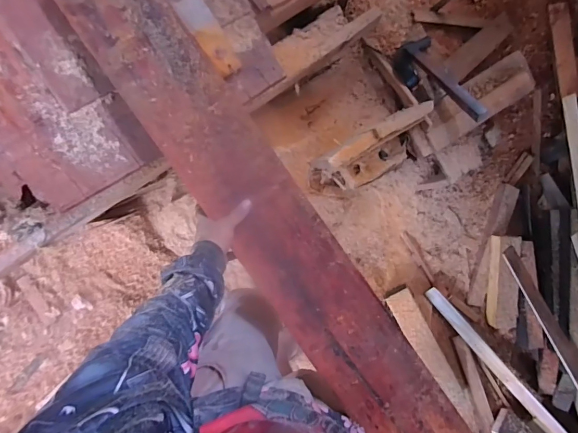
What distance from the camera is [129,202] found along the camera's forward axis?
1.272m

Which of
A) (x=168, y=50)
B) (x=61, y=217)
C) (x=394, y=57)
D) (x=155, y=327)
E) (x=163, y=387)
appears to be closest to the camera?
(x=163, y=387)

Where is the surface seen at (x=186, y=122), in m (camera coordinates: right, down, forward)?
(-0.167, -0.161, 0.701)

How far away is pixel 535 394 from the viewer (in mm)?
1263

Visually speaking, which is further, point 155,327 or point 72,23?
point 72,23

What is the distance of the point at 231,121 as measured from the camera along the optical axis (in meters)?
0.692

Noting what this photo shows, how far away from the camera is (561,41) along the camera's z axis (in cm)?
123.3

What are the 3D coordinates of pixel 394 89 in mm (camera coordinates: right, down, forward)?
(289, -342, 1009)

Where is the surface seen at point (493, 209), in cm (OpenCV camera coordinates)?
(72.5, -2.6, 127.3)

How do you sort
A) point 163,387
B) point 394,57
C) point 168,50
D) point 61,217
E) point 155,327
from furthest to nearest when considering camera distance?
point 394,57, point 61,217, point 168,50, point 155,327, point 163,387

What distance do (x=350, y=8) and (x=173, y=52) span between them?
1.734 ft

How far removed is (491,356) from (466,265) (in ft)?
1.032

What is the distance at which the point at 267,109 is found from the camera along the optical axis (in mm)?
1053

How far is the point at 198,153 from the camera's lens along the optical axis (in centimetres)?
68.8

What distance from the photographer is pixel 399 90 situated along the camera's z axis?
997 mm

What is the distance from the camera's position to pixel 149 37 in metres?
0.717

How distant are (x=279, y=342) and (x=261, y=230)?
0.339 metres

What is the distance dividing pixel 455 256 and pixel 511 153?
421 millimetres

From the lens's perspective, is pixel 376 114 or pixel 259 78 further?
pixel 376 114

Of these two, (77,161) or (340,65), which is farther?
(340,65)

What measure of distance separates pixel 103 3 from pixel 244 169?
37.1cm

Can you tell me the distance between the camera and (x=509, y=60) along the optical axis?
0.986 m

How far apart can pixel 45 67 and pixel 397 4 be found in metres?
0.834
